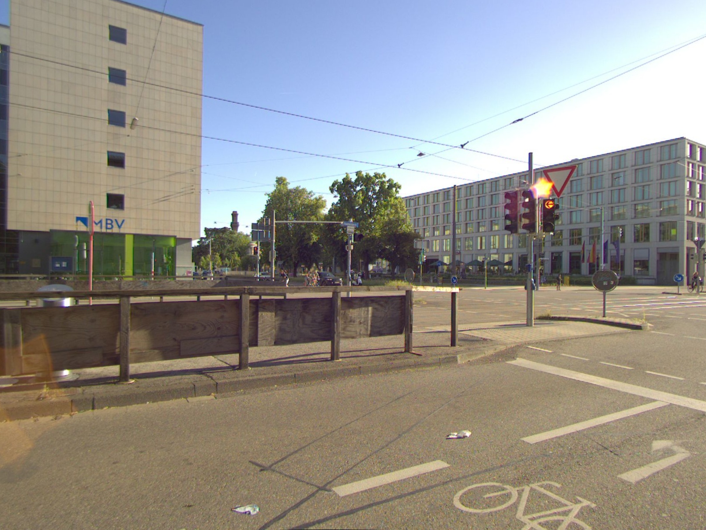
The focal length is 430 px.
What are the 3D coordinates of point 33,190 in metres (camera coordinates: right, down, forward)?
(-24.24, -5.42, 31.88)

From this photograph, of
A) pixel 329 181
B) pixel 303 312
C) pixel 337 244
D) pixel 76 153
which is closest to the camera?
pixel 303 312

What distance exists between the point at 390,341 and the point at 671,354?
5.04 m

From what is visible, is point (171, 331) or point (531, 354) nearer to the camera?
point (171, 331)

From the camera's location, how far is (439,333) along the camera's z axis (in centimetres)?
963

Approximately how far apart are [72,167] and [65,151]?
120 cm

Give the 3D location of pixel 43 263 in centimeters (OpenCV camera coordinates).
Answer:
(-2395, -11, 3246)

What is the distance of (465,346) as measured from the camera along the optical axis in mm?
7797

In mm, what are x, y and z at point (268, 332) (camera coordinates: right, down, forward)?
(-1168, 892, 5933)

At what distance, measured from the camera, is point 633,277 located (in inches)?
2843

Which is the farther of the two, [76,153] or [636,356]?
[76,153]

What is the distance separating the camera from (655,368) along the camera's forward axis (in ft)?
23.0

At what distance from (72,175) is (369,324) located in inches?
1393

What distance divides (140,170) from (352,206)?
117 ft

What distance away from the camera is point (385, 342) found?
7923 millimetres

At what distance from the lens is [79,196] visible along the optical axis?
3349 centimetres

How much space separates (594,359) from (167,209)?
119ft

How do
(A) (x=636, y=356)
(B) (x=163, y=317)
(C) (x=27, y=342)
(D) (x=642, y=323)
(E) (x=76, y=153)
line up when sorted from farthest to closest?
(E) (x=76, y=153)
(D) (x=642, y=323)
(A) (x=636, y=356)
(B) (x=163, y=317)
(C) (x=27, y=342)

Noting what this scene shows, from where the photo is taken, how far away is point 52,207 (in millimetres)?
32535

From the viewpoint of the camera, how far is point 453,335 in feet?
30.8

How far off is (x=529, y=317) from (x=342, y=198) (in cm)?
5541

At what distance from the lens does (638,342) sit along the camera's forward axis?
30.3 ft

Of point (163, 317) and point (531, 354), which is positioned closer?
point (163, 317)
